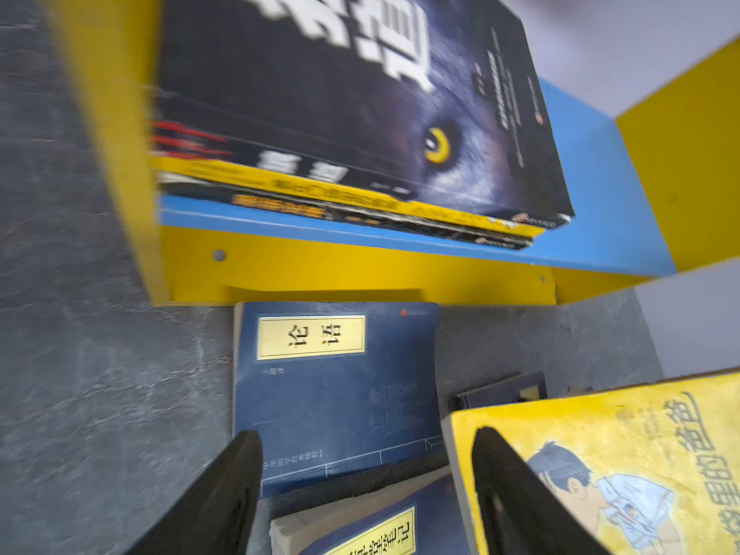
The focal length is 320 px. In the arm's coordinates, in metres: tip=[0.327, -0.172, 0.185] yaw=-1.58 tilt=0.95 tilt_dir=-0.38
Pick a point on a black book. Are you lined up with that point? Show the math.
Black book: pixel (343, 90)
Going straight down, the gripper lands at: (255, 426)
Gap right in the picture ≈ -0.013 m (measured parallel to the ground, though from here the point appears right of the landing spot)
Gap up in the picture ≈ 0.118 m
Picture right, in the arm's axes = (cos(yaw), sin(yaw)) = (cos(-1.58), sin(-1.58)) = (-0.009, -1.000)
Picture up, in the arm's axes = (-sin(yaw), cos(yaw)) = (1.000, -0.009)
Move = gap right * picture right + gap up * picture up = -0.013 * (-0.009, -1.000) + 0.118 * (1.000, -0.009) = (0.118, 0.012) m
Goal = tip + move = (0.327, -0.172) + (0.118, 0.012) = (0.445, -0.160) m
Length of the move = sqrt(0.118^2 + 0.012^2) = 0.119 m
Lined up (within 0.02 m)? 0.119 >= 0.02, so no
